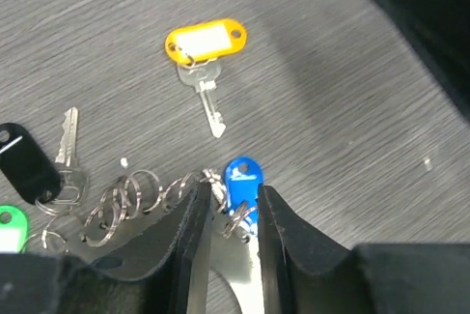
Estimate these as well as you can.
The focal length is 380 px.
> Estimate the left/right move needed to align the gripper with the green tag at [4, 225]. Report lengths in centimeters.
left 11.6
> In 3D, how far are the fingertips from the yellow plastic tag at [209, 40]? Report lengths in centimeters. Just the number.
10.8
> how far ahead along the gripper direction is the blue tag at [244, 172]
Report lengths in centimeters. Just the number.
4.6
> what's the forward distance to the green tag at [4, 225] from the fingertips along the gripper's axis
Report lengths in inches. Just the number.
0.4
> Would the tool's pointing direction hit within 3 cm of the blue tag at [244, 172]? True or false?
false
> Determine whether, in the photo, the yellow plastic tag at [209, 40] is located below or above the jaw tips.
above
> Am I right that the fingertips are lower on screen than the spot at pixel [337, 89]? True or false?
true
